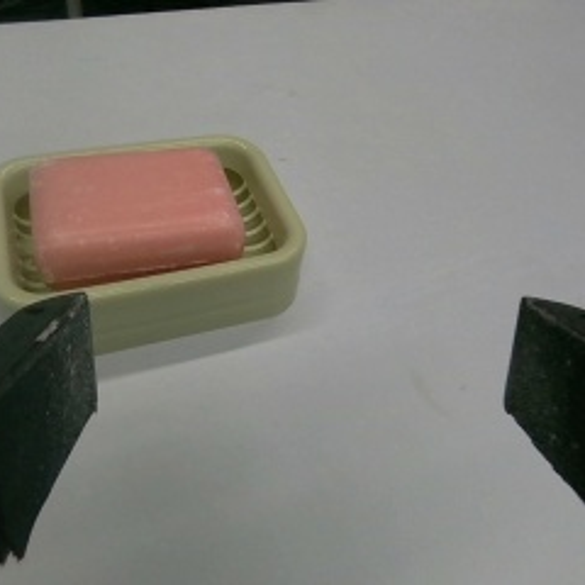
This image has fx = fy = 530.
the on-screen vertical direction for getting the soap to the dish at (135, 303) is down
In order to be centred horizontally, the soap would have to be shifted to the right.
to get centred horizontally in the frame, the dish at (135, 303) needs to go right.
